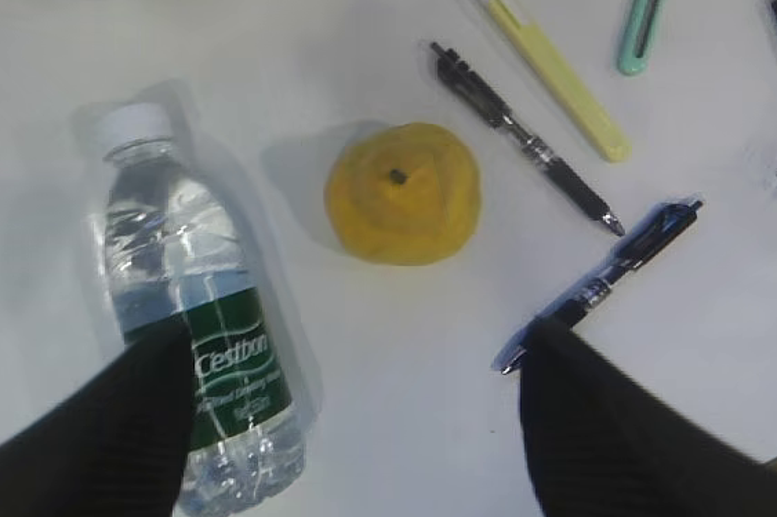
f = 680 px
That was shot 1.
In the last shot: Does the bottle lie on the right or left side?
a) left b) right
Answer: a)
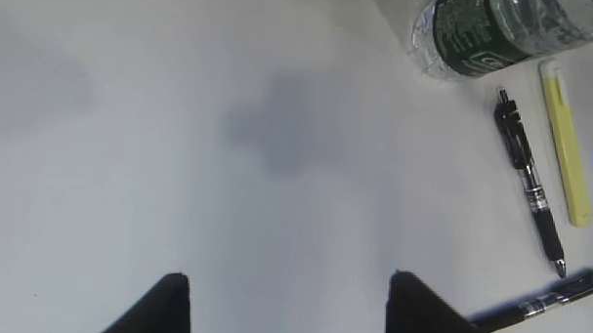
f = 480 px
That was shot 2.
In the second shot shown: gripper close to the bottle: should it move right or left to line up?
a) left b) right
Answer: b)
